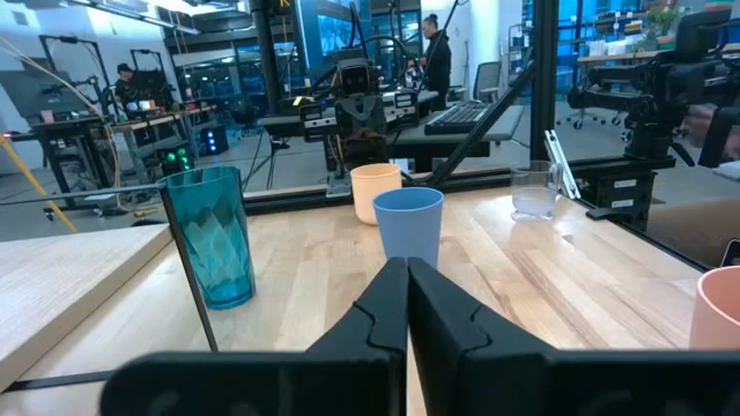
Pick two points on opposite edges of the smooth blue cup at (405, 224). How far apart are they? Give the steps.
Physical size ≈ 6.8 cm
Opposite edges: (378, 222), (439, 228)
Apparent size = sqrt((439 - 378)^2 + (228 - 222)^2) = 61 px
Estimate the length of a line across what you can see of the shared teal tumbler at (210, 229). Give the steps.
Physical size ≈ 16.9 cm
Opposite edges: (198, 169), (227, 308)
Apparent size = sqrt((227 - 198)^2 + (308 - 169)^2) = 142 px
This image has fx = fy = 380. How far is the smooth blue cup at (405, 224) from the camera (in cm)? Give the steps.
Distance from the camera = focal length * physical size / apparent size = 380 * 6.8 / 61 = 42.4 cm
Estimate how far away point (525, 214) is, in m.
0.615
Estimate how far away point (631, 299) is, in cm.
38.0
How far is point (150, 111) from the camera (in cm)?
472.6
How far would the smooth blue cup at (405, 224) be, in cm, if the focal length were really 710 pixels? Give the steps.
Distance from the camera = focal length * physical size / apparent size = 710 * 6.8 / 61 = 79.1 cm
